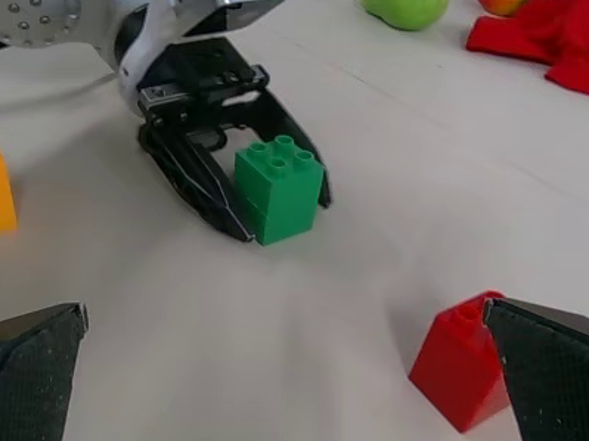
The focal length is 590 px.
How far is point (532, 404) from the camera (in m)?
0.088
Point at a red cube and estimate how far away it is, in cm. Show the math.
Location: (455, 373)
Endpoints: (453, 307), (462, 430)
Size in pixels = √((462 - 453)² + (430 - 307)²) = 123 px
Actual size ≈ 4.7 cm
Depth = focal length · actual size / size in pixels = 590 · 4.7 / 123 = 22.5 cm
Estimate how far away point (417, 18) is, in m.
0.545
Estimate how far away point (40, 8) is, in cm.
29.9
